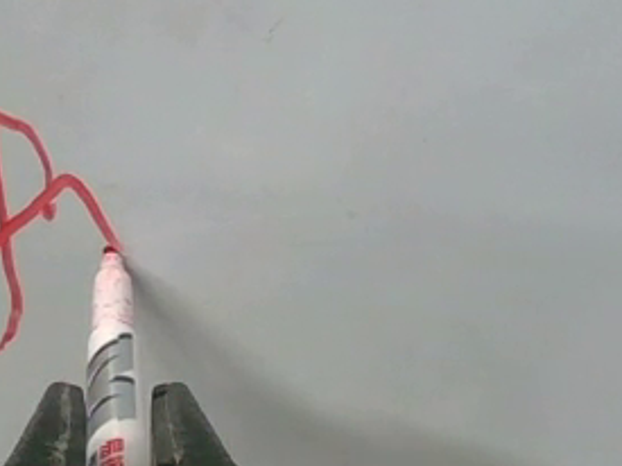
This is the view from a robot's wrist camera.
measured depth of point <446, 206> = 17.9 cm
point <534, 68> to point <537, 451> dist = 7.0 cm
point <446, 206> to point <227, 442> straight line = 7.5 cm
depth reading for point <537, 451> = 18.9 cm
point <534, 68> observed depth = 16.5 cm
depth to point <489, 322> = 18.3 cm
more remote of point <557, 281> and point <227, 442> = point <227, 442>
